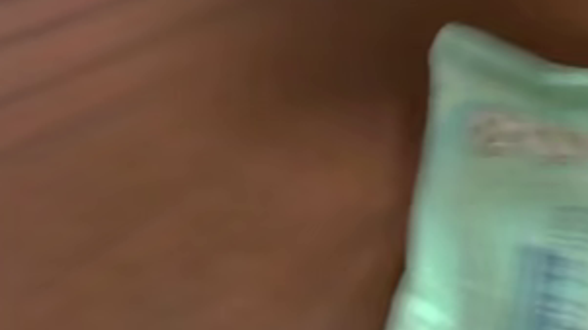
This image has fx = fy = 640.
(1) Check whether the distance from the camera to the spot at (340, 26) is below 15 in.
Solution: yes
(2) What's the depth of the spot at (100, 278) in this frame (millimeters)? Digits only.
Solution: 202
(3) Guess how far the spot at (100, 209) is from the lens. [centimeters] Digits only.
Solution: 20.3
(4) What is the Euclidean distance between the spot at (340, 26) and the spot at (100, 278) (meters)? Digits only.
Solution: 0.105
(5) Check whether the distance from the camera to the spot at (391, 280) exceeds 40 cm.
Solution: no
